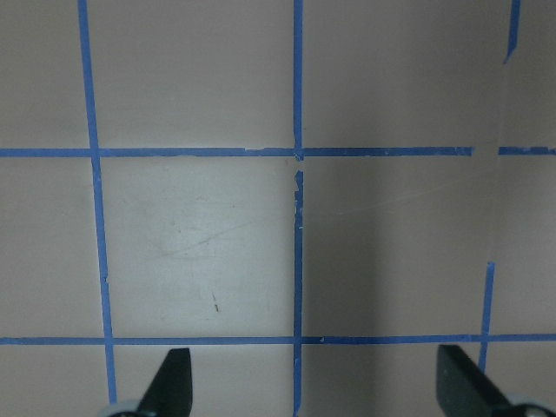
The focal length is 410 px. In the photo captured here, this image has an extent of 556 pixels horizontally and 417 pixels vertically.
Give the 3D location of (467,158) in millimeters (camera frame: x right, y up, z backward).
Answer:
(214, 60, -474)

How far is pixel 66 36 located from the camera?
428 mm

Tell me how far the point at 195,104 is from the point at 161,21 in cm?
9.1

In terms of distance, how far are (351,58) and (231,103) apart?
0.140 meters

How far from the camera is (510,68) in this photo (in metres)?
0.447

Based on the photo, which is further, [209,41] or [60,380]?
[60,380]

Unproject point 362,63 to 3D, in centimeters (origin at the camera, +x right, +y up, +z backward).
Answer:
(8.4, 15.9, -44.2)

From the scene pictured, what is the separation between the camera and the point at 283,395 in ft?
1.743

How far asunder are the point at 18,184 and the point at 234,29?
0.303m

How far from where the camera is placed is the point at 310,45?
435mm

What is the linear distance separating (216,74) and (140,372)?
382 mm

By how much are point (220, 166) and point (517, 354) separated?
1.479 feet

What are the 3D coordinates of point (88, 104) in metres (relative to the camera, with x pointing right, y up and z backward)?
(-0.218, 0.116, -0.447)

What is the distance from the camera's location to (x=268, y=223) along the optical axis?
0.479m

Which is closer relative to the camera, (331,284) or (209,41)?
(209,41)

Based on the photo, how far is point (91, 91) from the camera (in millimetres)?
443

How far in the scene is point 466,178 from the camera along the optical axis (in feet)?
1.582

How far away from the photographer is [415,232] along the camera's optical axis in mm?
489

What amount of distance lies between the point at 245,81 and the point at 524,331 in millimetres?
463

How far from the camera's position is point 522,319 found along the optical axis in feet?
1.678
